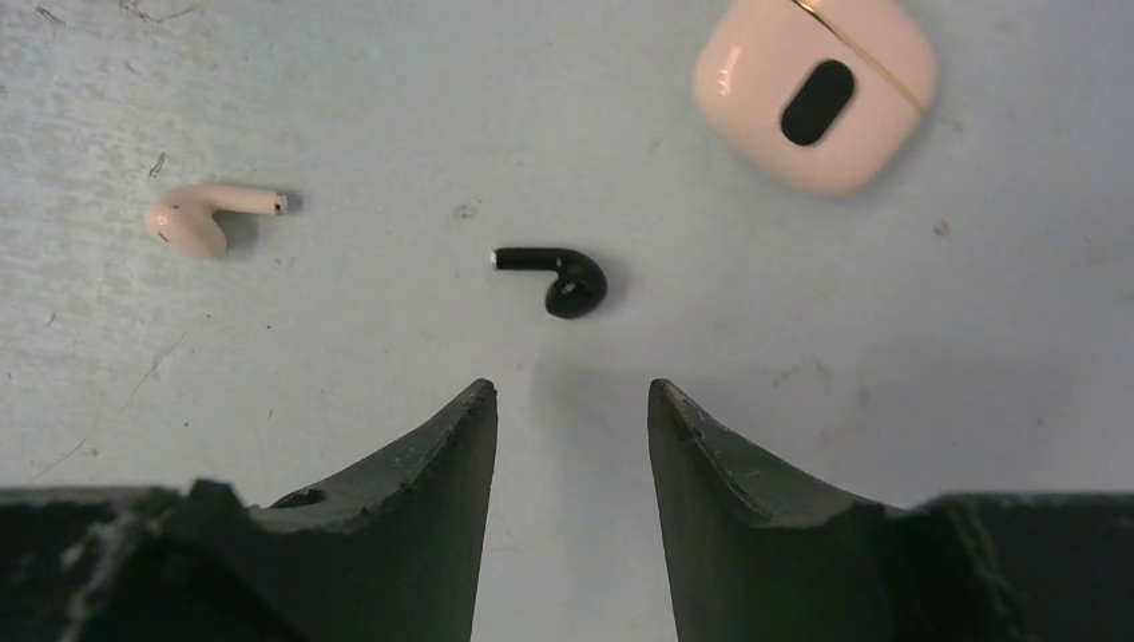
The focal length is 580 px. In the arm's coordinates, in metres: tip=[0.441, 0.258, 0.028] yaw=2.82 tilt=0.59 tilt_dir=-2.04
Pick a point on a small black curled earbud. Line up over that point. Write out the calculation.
Small black curled earbud: at (577, 293)
Spot straight below the gripper: (563, 361)
Error right in the picture ≈ 0.004 m
Error up in the picture ≈ 0.022 m
Picture right, in the arm's axes = (cos(yaw), sin(yaw)) = (cos(2.82), sin(2.82)) = (-0.949, 0.316)
Picture up, in the arm's axes = (-sin(yaw), cos(yaw)) = (-0.316, -0.949)
Move = error right × picture right + error up × picture up = 0.004 × (-0.949, 0.316) + 0.022 × (-0.316, -0.949) = (-0.011, -0.020) m
New position = tip + move = (0.441, 0.258) + (-0.011, -0.020) = (0.430, 0.238) m
Distance to move = √((-0.011)² + (-0.020)²) = 0.023 m
Lined up already (within 0.02 m)? 0.023 ≥ 0.02, so no
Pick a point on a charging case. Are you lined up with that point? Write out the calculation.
Charging case: at (816, 67)
Spot straight below the gripper: (563, 361)
Error right in the picture ≈ 0.056 m
Error up in the picture ≈ 0.077 m
Picture right, in the arm's axes = (cos(yaw), sin(yaw)) = (cos(2.82), sin(2.82)) = (-0.949, 0.316)
Picture up, in the arm's axes = (-sin(yaw), cos(yaw)) = (-0.316, -0.949)
Move = error right × picture right + error up × picture up = 0.056 × (-0.949, 0.316) + 0.077 × (-0.316, -0.949) = (-0.077, -0.055) m
New position = tip + move = (0.441, 0.258) + (-0.077, -0.055) = (0.364, 0.203) m
Distance to move = √((-0.077)² + (-0.055)²) = 0.095 m
Lined up (within 0.02 m)? 0.095 ≥ 0.02, so no
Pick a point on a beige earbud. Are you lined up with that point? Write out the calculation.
Beige earbud: at (178, 214)
Spot straight below the gripper: (563, 361)
Error right in the picture ≈ -0.094 m
Error up in the picture ≈ 0.047 m
Picture right, in the arm's axes = (cos(yaw), sin(yaw)) = (cos(2.82), sin(2.82)) = (-0.949, 0.316)
Picture up, in the arm's axes = (-sin(yaw), cos(yaw)) = (-0.316, -0.949)
Move = error right × picture right + error up × picture up = -0.094 × (-0.949, 0.316) + 0.047 × (-0.316, -0.949) = (0.074, -0.074) m
New position = tip + move = (0.441, 0.258) + (0.074, -0.074) = (0.515, 0.184) m
Distance to move = √(0.074² + (-0.074)²) = 0.105 m
Lined up (within 0.02 m)? 0.105 ≥ 0.02, so no
